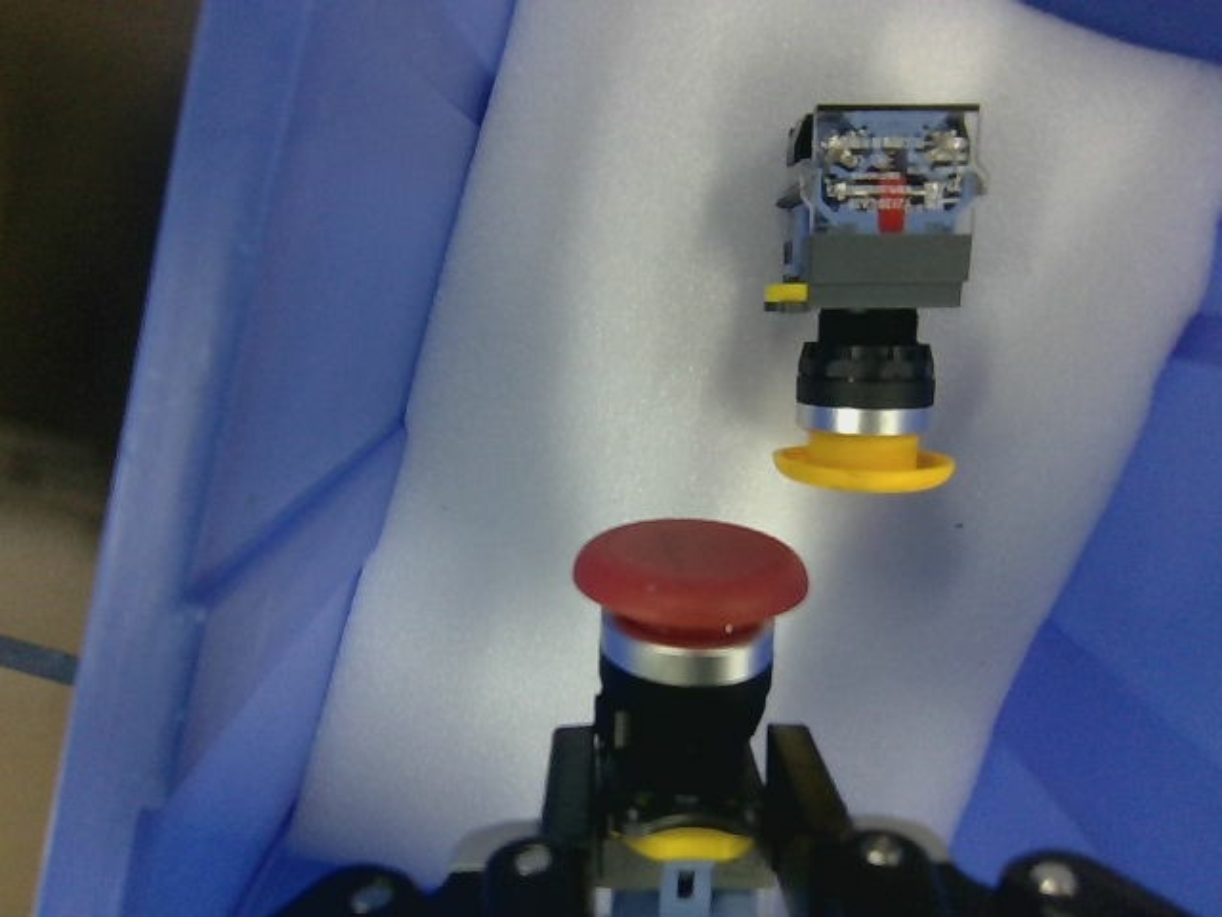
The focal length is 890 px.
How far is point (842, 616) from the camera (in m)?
0.230
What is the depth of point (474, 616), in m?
0.229
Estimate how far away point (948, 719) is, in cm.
23.7
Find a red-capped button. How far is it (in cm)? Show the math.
Location: (694, 581)
Edges: (575, 582), (806, 582)
Size in pixels = 806 - 575 = 231 px
Physical size ≈ 3.8 cm
Distance from the camera = focal length * physical size / size in pixels = 890 * 3.8 / 231 = 14.6 cm
